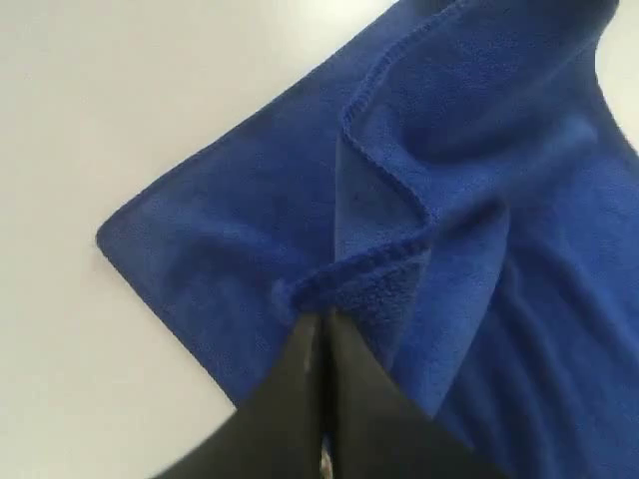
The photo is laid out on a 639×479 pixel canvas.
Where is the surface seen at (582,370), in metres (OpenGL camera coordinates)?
(0.148, -0.086, -0.277)

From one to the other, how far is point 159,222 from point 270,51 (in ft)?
0.445

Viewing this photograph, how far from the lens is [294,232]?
284mm

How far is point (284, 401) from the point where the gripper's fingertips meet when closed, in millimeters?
42

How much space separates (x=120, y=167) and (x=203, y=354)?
11.9 cm

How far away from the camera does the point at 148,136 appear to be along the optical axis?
29.7 cm

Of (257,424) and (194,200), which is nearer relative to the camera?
(257,424)

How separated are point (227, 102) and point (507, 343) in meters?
0.220

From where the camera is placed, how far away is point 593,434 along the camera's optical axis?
0.265m

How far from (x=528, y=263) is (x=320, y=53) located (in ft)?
0.619

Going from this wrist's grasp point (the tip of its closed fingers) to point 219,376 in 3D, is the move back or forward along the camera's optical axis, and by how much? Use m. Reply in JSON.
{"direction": "forward", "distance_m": 0.140}

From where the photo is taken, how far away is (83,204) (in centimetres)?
28.1

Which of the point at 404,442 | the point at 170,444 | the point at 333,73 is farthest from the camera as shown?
the point at 333,73

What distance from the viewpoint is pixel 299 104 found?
12.30 inches

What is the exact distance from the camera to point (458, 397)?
26.7 cm

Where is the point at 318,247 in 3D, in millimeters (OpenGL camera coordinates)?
(0, -18, -282)

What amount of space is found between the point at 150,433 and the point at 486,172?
234mm

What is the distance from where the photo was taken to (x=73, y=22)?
31.6 centimetres

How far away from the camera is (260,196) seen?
0.288 meters

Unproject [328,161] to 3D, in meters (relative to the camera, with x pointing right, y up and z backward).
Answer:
(0.007, 0.035, -0.302)

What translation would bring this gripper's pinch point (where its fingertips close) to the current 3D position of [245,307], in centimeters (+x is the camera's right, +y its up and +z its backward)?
(-4.1, -1.7, -14.8)

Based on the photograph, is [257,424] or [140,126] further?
[140,126]

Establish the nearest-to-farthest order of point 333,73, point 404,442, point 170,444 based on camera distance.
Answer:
point 404,442 < point 170,444 < point 333,73

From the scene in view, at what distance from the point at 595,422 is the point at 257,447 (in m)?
0.268

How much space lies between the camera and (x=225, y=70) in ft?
1.042

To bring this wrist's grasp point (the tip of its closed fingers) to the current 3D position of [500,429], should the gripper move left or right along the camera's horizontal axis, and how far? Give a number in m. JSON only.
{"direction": "right", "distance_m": 0.096}
